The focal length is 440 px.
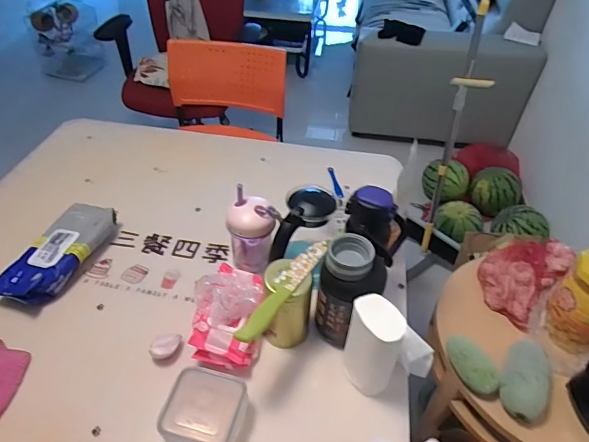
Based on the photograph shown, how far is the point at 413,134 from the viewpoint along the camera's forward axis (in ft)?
8.001

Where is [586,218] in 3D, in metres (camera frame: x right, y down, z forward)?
(1.228, -0.009, 1.888)

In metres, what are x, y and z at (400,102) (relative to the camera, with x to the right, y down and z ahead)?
(0.561, -0.628, 2.354)

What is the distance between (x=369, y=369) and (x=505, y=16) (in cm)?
217.3

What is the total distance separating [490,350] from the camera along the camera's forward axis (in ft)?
3.491

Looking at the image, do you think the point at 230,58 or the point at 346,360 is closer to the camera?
the point at 346,360

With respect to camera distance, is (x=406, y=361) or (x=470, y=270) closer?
(x=406, y=361)

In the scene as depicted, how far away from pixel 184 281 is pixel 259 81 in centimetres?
105.9

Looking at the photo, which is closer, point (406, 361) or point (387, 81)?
point (406, 361)

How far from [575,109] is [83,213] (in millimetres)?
2049

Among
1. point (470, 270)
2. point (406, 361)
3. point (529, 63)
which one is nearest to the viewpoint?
point (406, 361)

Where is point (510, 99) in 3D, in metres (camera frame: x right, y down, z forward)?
(1.097, -0.616, 2.270)

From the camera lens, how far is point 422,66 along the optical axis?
7.242ft

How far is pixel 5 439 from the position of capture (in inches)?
25.86

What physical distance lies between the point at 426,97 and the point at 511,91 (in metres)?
0.413

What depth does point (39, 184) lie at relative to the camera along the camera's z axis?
107.1 cm

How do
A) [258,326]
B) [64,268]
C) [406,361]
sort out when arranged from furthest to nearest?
[64,268] > [406,361] > [258,326]

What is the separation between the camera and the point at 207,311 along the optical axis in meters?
0.772

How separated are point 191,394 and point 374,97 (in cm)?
203.2

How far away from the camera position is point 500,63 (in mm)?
2212

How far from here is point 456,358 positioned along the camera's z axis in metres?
1.005

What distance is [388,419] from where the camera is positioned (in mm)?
698

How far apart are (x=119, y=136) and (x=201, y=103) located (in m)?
0.636
